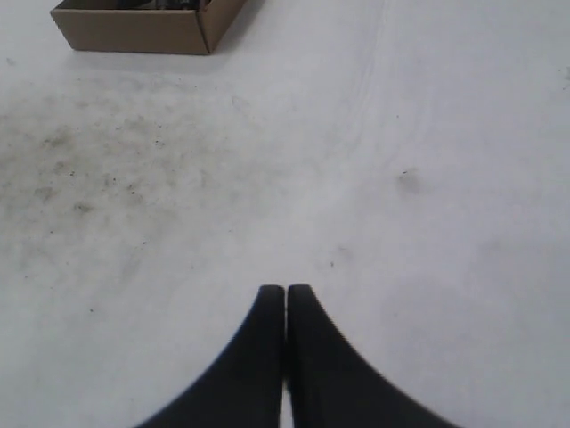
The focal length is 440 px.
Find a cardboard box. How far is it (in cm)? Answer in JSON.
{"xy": [92, 24], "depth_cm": 40.3}
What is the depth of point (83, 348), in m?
0.225
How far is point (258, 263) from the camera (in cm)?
24.3
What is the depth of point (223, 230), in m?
0.262
